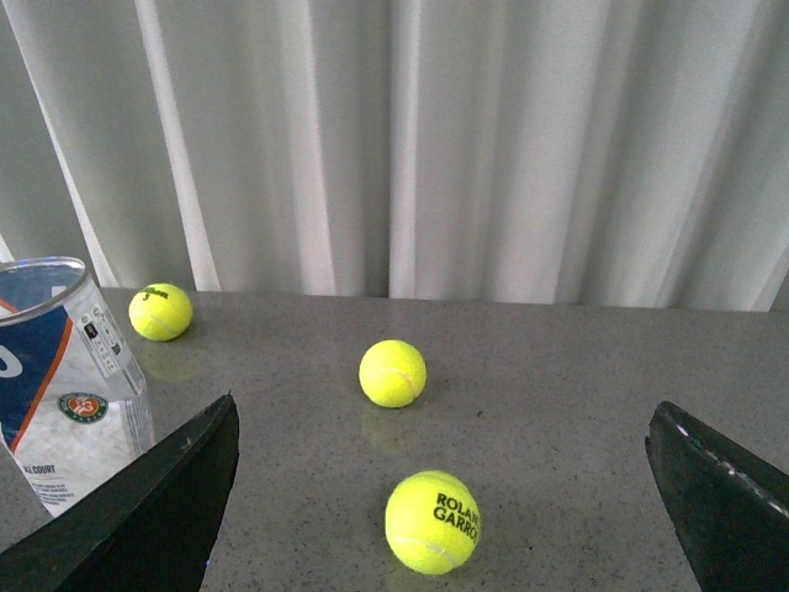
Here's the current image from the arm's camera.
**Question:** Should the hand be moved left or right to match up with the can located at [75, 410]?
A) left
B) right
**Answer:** A)

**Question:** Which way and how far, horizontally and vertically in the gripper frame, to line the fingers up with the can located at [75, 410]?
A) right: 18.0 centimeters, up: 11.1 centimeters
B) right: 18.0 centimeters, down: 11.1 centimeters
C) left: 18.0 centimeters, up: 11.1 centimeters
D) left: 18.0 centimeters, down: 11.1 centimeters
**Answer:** D)

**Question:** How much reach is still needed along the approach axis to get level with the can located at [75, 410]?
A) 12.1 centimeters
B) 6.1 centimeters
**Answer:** A)

